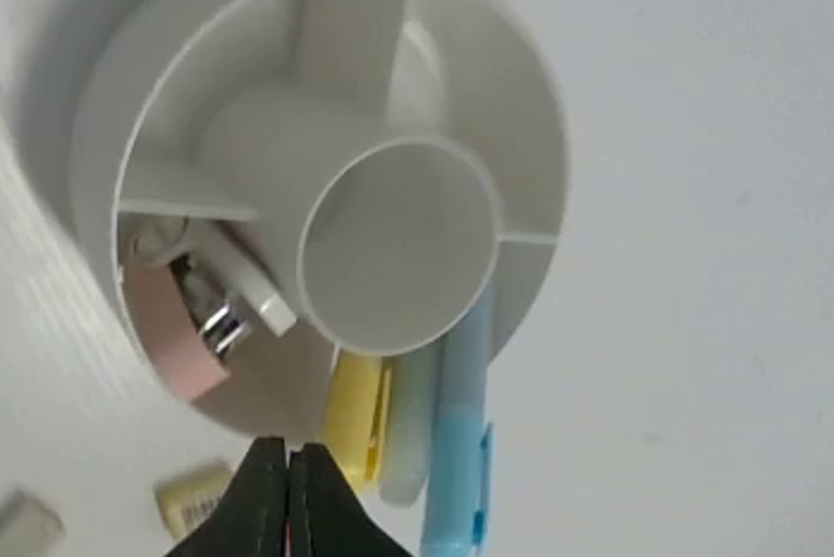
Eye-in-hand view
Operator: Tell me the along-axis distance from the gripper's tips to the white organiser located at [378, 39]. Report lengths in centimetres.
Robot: That'd be 15.2 cm.
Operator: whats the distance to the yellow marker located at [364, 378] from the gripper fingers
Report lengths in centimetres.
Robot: I estimate 13.5 cm.
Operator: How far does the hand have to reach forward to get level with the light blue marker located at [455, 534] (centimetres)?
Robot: Looks like 4.6 cm.
